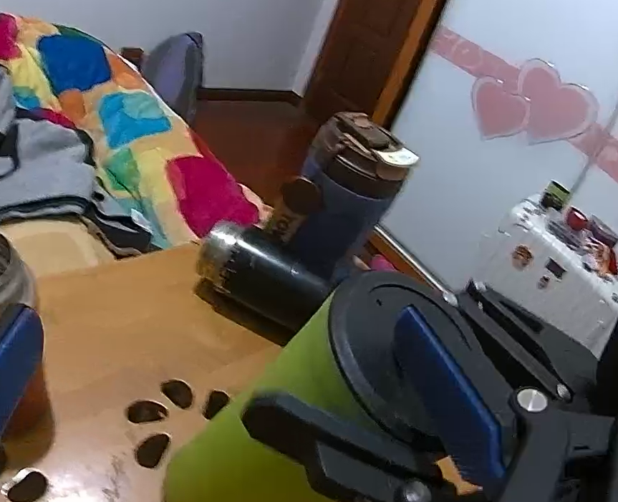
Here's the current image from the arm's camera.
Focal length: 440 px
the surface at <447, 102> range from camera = 1.4 m
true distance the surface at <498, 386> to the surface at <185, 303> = 0.3 m
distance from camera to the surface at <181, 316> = 0.3 m
